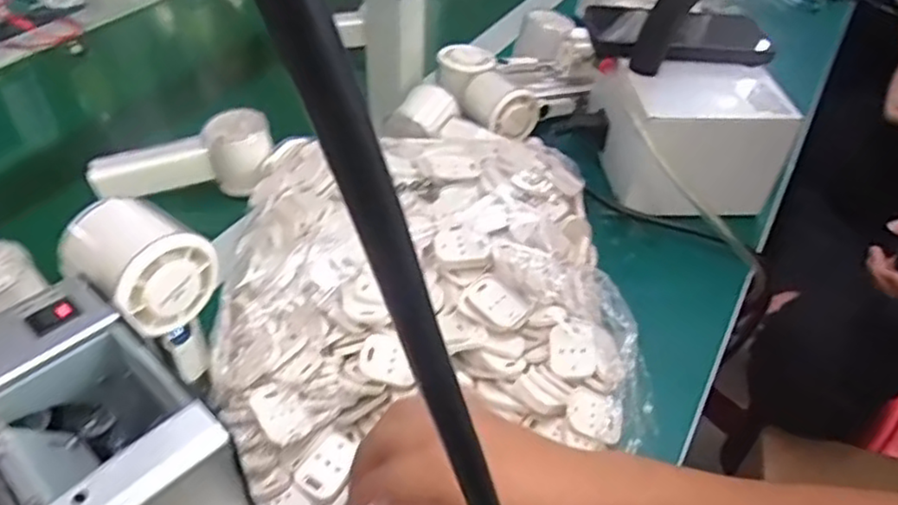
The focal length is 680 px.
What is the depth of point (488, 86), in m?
0.647
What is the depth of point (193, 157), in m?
0.564
